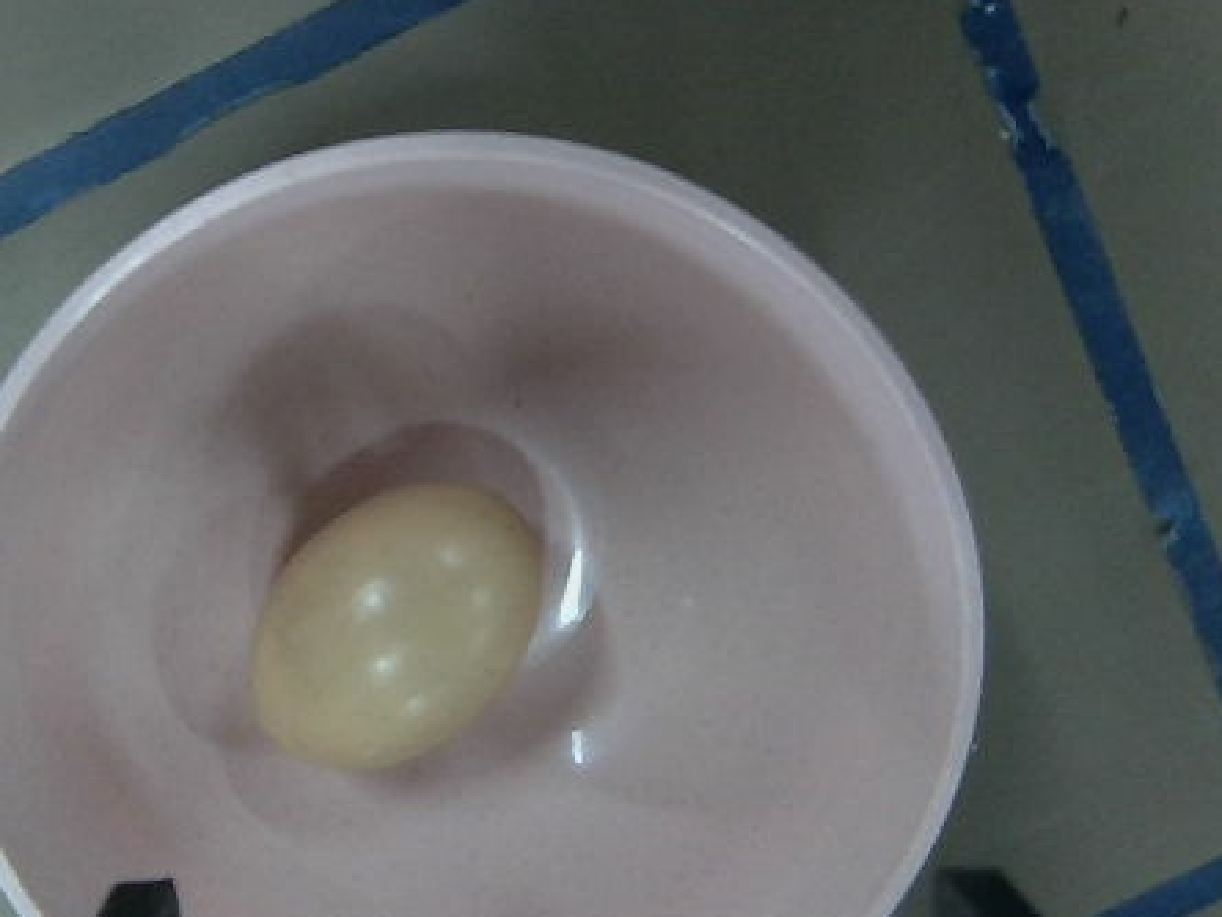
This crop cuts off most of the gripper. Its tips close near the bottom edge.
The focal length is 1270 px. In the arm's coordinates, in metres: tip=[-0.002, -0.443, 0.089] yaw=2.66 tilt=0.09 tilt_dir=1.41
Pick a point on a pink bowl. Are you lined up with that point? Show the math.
Pink bowl: pixel (590, 899)
Going straight down, the gripper lands at: (499, 668)
Error right in the image ≈ 0.014 m
Error up in the image ≈ -0.032 m
Image right, in the arm's axes = (cos(yaw), sin(yaw)) = (cos(2.66), sin(2.66)) = (-0.886, 0.463)
Image up, in the arm's axes = (-sin(yaw), cos(yaw)) = (-0.463, -0.886)
Move = error right · image right + error up · image up = 0.014 · (-0.886, 0.463) + (-0.032) · (-0.463, -0.886) = (0.002, 0.035) m
Target = tip + move = (-0.002, -0.443) + (0.002, 0.035) = (0.000, -0.408) m
Distance to move = √(0.002² + 0.035²) = 0.035 m
Lined up (within 0.02 m)? 0.035 ≥ 0.02, so no
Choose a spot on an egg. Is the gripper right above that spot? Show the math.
Egg: pixel (400, 615)
Going straight down, the gripper lands at: (499, 668)
Error right in the image ≈ -0.019 m
Error up in the image ≈ 0.021 m
Image right, in the arm's axes = (cos(yaw), sin(yaw)) = (cos(2.66), sin(2.66)) = (-0.886, 0.463)
Image up, in the arm's axes = (-sin(yaw), cos(yaw)) = (-0.463, -0.886)
Move = error right · image right + error up · image up = -0.019 · (-0.886, 0.463) + 0.021 · (-0.463, -0.886) = (0.007, -0.027) m
Target = tip + move = (-0.002, -0.443) + (0.007, -0.027) = (0.005, -0.470) m
Distance to move = √(0.007² + (-0.027)²) = 0.028 m
Lined up (within 0.02 m)? 0.028 ≥ 0.02, so no
